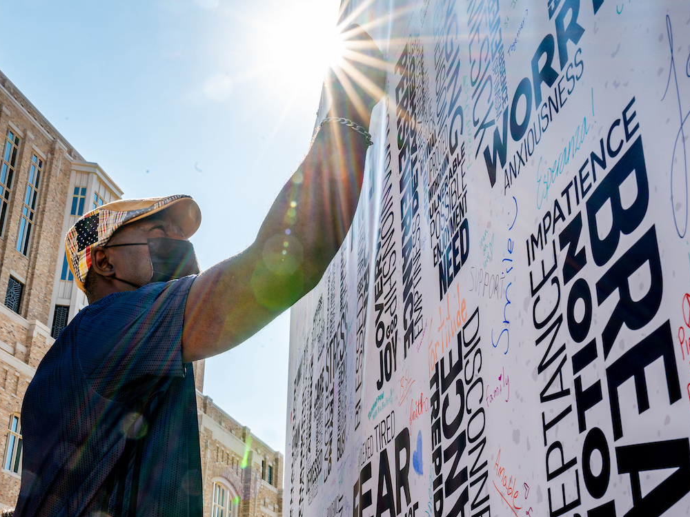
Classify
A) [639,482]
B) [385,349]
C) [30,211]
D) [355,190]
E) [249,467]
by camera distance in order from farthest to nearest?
[249,467] → [30,211] → [385,349] → [355,190] → [639,482]

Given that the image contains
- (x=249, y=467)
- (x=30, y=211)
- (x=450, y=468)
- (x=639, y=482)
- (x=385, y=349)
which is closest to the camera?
(x=639, y=482)

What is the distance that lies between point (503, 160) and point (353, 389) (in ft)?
3.50

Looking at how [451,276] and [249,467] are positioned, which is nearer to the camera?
[451,276]

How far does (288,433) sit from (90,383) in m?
3.34

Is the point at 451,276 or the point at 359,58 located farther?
the point at 359,58

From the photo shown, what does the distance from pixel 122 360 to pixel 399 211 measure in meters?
0.71

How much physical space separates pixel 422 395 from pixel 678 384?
2.34 feet

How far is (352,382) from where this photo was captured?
1.85 metres

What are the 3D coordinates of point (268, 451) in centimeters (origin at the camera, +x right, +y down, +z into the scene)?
(-325, 821, 2750)

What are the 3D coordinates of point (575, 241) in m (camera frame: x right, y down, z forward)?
(0.25, -0.02, 0.70)

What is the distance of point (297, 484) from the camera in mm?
3479

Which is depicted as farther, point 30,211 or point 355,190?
point 30,211

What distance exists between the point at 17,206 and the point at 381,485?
1968 cm

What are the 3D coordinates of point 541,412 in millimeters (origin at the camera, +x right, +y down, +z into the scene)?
(225, 177, 742)

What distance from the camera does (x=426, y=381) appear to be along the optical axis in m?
1.20

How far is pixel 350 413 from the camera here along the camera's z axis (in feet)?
6.07

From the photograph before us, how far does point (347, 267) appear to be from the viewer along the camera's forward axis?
2.23 m

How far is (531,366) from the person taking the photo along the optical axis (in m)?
0.78

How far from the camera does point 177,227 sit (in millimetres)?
1541

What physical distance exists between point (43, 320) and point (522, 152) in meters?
19.8

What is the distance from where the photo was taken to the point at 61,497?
1.20m

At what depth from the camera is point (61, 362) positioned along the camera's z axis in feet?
4.25
